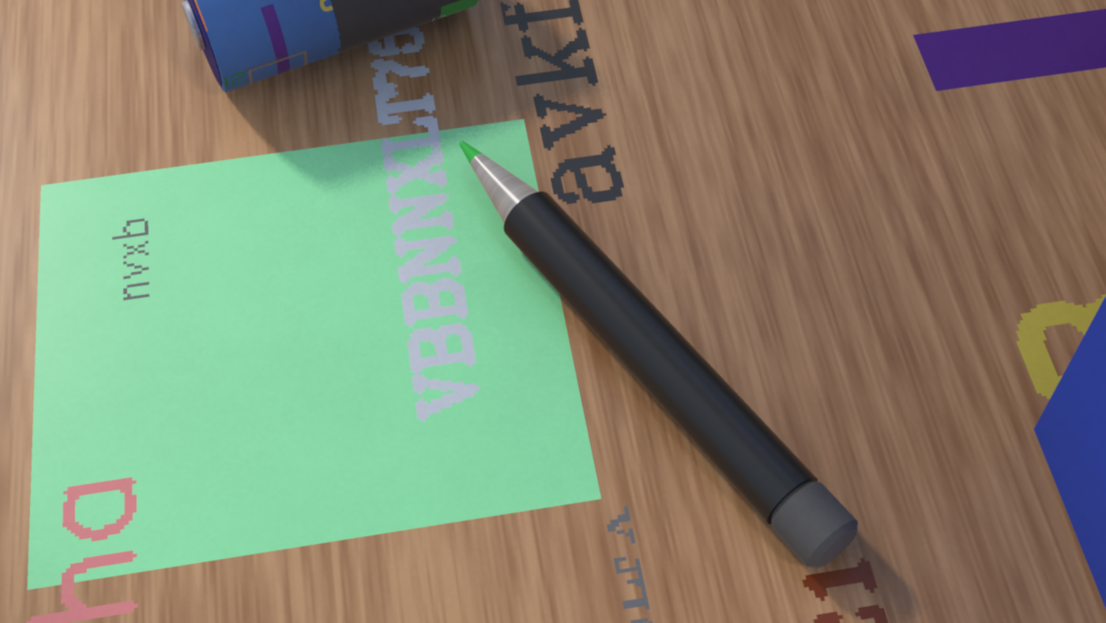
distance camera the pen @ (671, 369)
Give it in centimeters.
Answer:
The range from the camera to the pen @ (671, 369) is 23cm.
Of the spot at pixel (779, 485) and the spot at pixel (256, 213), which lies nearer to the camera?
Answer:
The spot at pixel (779, 485) and the spot at pixel (256, 213) differ in depth, and the closer of them is the spot at pixel (779, 485).
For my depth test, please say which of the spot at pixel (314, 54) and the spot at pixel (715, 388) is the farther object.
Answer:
Between the spot at pixel (314, 54) and the spot at pixel (715, 388), the one lying at greater depth is the spot at pixel (314, 54).
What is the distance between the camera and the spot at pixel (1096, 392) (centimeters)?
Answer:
Relative to the camera, the spot at pixel (1096, 392) sits at a depth of 20cm.
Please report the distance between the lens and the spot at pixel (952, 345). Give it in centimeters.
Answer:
From the viewpoint of this photo, the spot at pixel (952, 345) is 24cm away.
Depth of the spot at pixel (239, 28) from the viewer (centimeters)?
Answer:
The spot at pixel (239, 28) lies at roughly 25cm from the camera.
